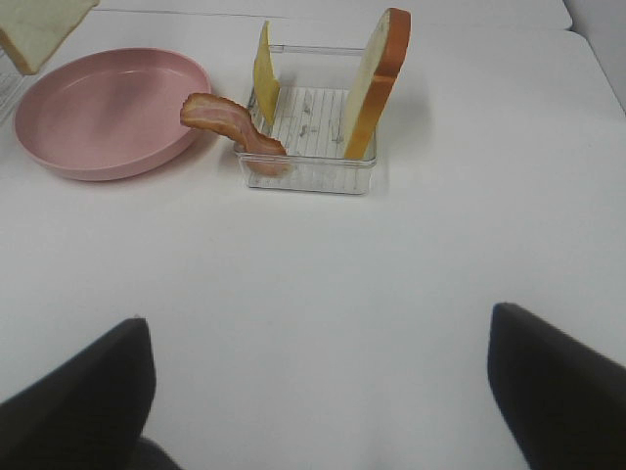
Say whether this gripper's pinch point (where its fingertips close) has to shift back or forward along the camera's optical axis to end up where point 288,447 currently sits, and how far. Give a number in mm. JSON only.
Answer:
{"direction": "forward", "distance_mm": 201}

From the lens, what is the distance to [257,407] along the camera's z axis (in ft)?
1.109

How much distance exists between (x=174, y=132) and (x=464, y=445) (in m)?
0.394

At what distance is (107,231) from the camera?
1.452 ft

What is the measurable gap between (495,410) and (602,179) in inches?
10.38

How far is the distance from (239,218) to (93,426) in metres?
0.363

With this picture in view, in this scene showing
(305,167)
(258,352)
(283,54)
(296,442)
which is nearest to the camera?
(296,442)

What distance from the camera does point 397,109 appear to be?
21.65 inches

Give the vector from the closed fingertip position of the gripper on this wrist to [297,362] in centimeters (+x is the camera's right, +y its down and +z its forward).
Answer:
(-1.2, 7.5, 23.8)

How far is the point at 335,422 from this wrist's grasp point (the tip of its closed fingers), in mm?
236

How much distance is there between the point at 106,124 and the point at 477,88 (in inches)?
16.46

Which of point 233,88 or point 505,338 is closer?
point 505,338

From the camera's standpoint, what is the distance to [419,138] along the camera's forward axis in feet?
1.693

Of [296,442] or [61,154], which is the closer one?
[296,442]

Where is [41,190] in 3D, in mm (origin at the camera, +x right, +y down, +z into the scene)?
(-263, -26, 477)

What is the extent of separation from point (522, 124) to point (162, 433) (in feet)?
1.473

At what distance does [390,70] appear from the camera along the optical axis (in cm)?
40.8

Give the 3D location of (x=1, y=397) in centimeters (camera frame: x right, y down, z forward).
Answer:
(-22.0, 12.7, 34.7)

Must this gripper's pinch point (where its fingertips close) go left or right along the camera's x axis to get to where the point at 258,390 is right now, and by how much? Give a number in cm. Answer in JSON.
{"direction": "left", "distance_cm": 3.9}

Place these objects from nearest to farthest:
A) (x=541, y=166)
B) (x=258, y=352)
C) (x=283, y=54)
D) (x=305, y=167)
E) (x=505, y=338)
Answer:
1. (x=505, y=338)
2. (x=258, y=352)
3. (x=305, y=167)
4. (x=541, y=166)
5. (x=283, y=54)

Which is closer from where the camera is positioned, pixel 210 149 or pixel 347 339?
pixel 347 339

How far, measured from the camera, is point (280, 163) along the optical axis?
0.441 metres

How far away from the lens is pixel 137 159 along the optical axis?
1.514 feet

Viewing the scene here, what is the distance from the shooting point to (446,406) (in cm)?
33.6

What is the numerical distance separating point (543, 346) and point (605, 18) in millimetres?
630

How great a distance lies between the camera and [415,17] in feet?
2.218

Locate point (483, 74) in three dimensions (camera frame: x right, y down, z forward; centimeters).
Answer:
(20.2, -16.9, 58.5)
